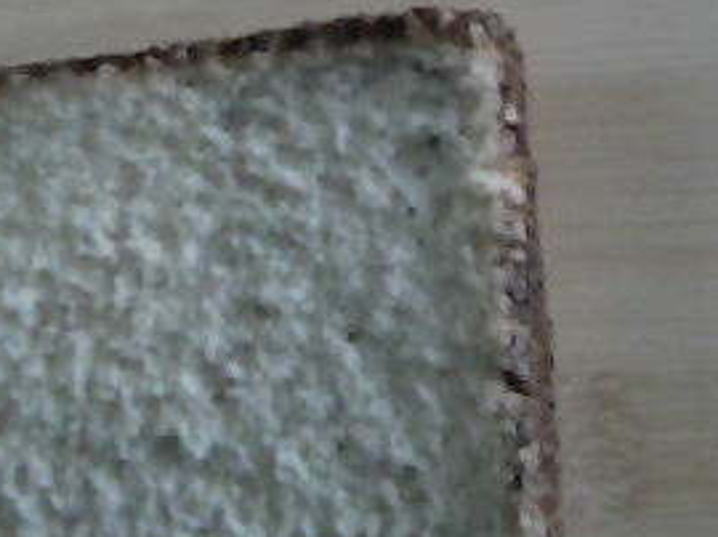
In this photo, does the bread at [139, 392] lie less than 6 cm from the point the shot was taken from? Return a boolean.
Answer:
False
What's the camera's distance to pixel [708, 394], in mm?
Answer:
160 mm.
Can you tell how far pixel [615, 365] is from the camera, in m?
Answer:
0.162 m.
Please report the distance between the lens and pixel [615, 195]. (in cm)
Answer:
16.1 cm.
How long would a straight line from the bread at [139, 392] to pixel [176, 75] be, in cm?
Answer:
3.6 cm.
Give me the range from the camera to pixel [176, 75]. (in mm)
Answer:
140 mm.
